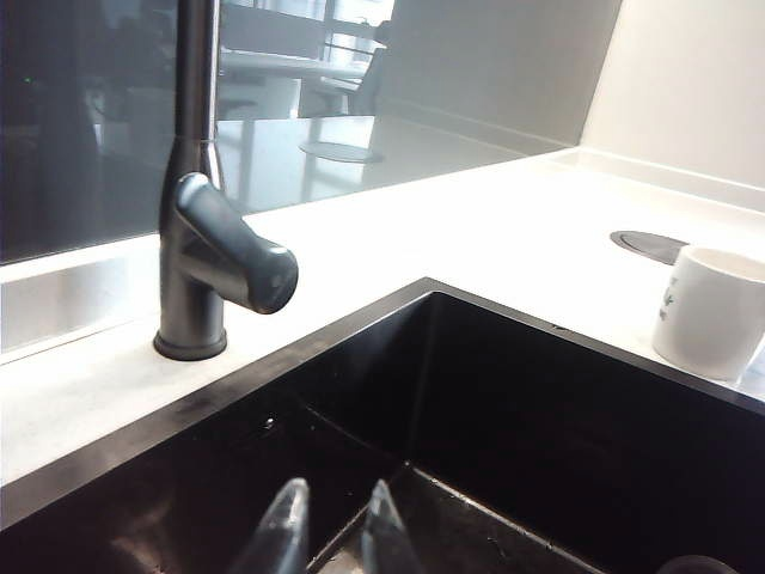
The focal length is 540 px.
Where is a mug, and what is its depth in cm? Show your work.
Position in the image: (710, 325)
Edges: (695, 374), (732, 254)
Apparent span = √((732 - 695)² + (374 - 254)²) = 126 px
True span ≈ 11.3 cm
Distance = focal length × true span / apparent span = 540 × 11.3 / 126 = 48.4 cm
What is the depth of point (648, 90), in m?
1.301
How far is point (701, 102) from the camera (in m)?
1.246
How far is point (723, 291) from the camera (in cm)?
43.5
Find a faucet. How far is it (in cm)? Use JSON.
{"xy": [195, 275], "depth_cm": 33.7}
